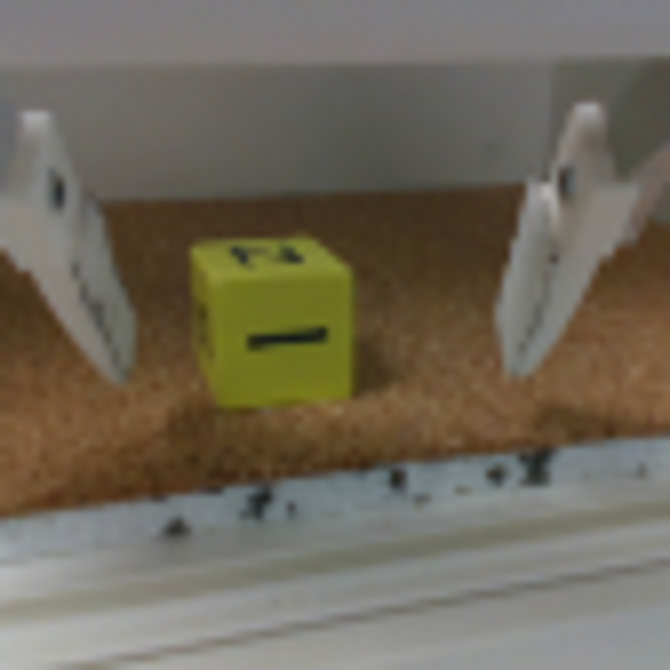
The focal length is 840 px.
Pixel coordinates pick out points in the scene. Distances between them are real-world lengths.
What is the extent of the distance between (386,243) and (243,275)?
0.182 meters

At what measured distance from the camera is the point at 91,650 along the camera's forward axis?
0.489 ft

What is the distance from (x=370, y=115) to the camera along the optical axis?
0.501 meters

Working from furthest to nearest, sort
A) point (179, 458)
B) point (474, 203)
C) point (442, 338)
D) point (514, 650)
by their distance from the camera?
1. point (474, 203)
2. point (442, 338)
3. point (179, 458)
4. point (514, 650)

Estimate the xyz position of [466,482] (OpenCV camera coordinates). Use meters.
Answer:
(0.029, 0.034, 0.197)

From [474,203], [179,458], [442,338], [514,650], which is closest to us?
[514,650]

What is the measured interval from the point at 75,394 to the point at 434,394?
93 millimetres

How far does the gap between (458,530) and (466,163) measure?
37.8 centimetres

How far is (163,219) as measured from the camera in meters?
0.418

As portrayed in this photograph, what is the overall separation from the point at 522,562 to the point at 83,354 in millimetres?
137

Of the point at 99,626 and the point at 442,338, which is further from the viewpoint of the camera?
the point at 442,338

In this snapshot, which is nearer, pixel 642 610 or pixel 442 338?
pixel 642 610

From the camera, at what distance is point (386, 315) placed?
0.915 ft

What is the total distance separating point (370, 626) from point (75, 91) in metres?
0.382

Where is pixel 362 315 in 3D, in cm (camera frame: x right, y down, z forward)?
(0.7, -0.7, 27.9)

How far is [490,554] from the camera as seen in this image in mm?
176

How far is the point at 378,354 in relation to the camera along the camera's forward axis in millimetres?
245

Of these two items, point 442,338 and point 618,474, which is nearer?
point 618,474

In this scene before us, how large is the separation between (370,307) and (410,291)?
0.95 inches

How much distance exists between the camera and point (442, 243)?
375 millimetres

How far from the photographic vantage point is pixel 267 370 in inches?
8.12

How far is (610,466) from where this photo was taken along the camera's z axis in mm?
205

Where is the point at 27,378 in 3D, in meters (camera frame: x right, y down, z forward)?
(-0.084, 0.012, 0.226)
